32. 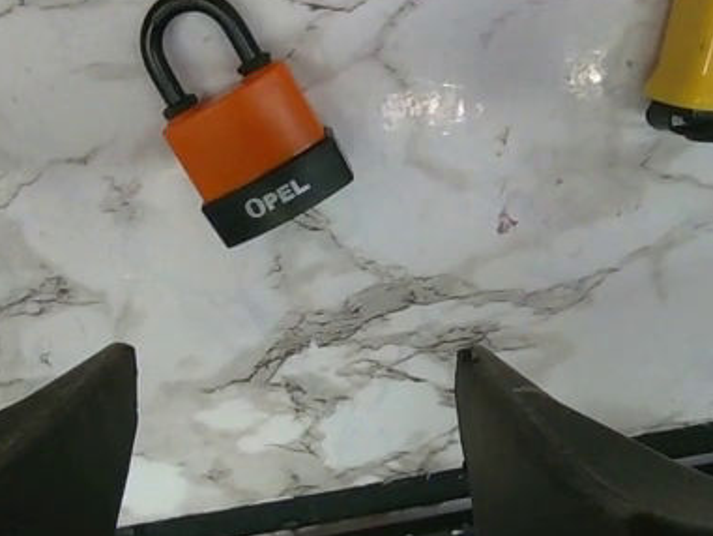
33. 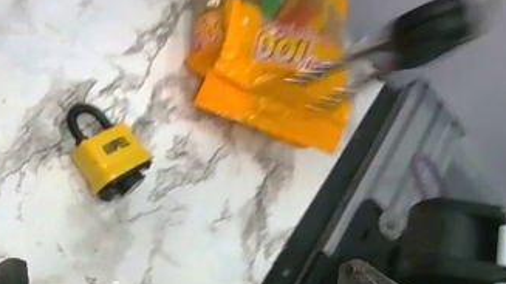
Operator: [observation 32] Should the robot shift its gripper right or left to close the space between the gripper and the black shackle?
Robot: left
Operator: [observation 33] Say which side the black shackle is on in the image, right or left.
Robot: left
